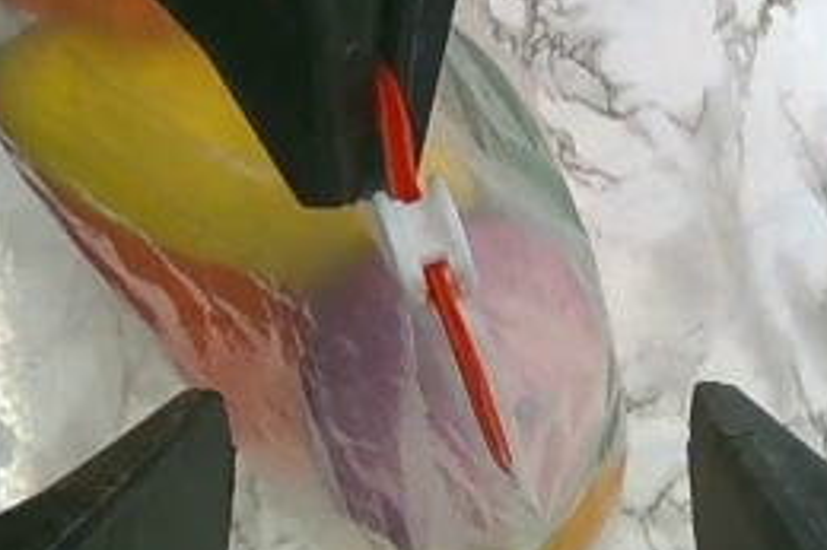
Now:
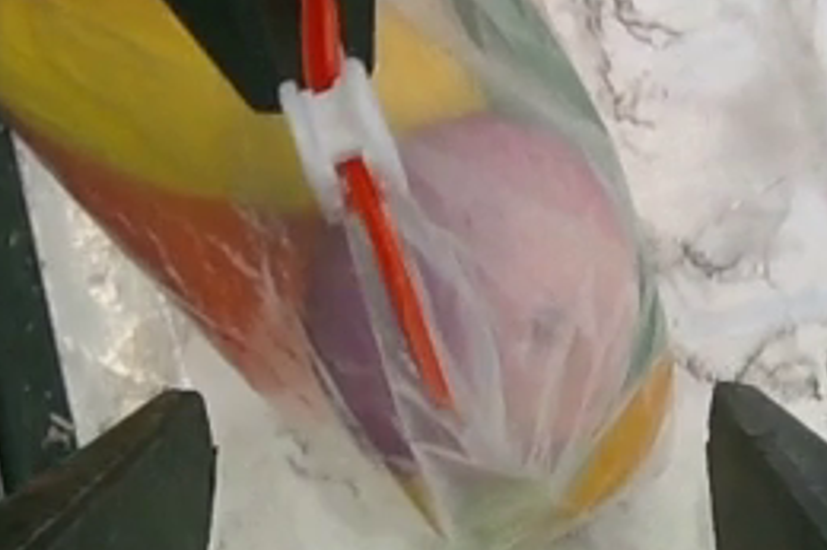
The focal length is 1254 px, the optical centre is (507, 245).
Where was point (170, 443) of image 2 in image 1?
on the gripper
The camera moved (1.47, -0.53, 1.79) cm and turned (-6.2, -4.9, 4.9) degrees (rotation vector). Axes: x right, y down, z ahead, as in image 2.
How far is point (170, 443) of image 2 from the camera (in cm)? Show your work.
In image 1: it moves with the camera, so can't triangulate
Estimated depth ≈ 12.5 cm
